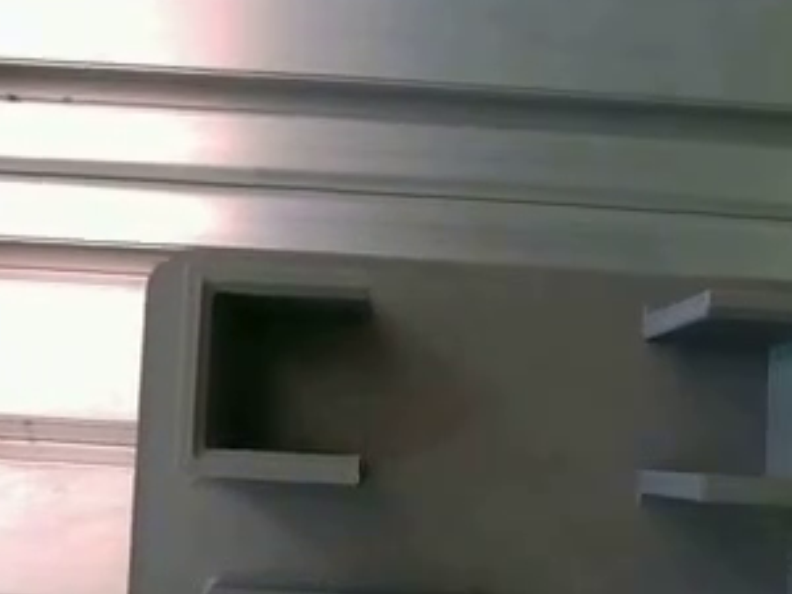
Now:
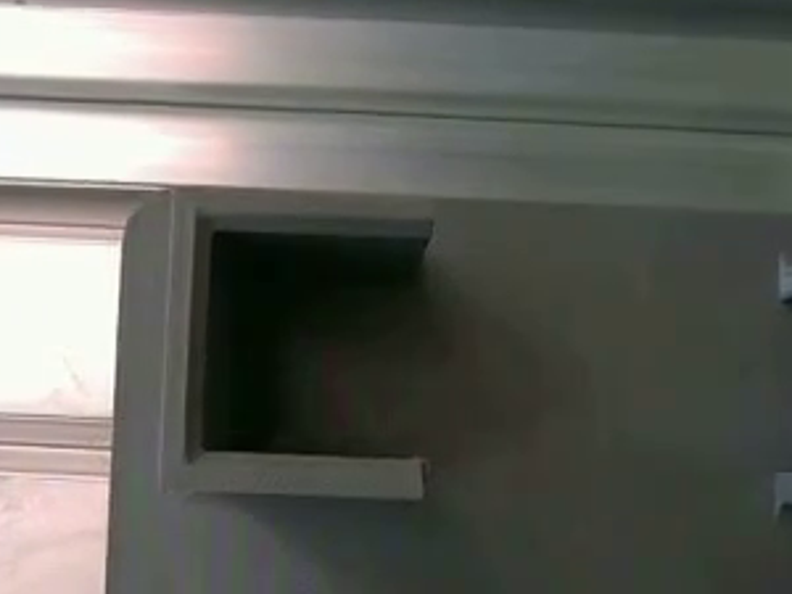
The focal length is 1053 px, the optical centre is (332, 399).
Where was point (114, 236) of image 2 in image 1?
[141, 282]
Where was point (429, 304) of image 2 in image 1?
[377, 340]
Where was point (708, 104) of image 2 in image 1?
[596, 186]
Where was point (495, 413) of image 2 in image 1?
[426, 422]
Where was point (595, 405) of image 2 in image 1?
[502, 417]
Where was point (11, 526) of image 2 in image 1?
[60, 504]
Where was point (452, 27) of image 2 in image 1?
[400, 126]
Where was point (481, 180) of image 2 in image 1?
[421, 244]
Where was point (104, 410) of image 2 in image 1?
[130, 416]
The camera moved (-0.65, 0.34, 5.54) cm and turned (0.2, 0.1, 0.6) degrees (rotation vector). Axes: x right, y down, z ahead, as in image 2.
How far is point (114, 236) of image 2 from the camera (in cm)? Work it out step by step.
Same point in image 1: (141, 282)
Lens distortion: small
Corrected for the turn = (141, 282) rotated by (-0.2, -0.1, -0.6) degrees = (138, 288)
Parallax in y = 288 - 236 = 52 px
Pixels from centre = 288 - 399 = -111 px
Depth = (focal length * move down - pixels from centre * move ahead) / parallax = (1053 * 0.34 - (-111) * 5.54) / 52 = (358.02 - (-614.94)) / 52 = 972.96 / 52 = 18.7 cm
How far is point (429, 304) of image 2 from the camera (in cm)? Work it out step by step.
Same point in image 1: (377, 340)
Lens distortion: small
Corrected for the turn = (377, 340) rotated by (-0.2, -0.1, -0.6) degrees = (375, 343)
Parallax in x = 375 - 429 = -54 px
Pixels from centre = 375 - 332 = 43 px
Depth = (focal length * move right - pixels from centre * move ahead) / parallax = (1053 * (-0.65) - 43 * 5.54) / (-54) = (-684.45 - 238.22) / (-54) = -922.67 / (-54) = 17.1 cm
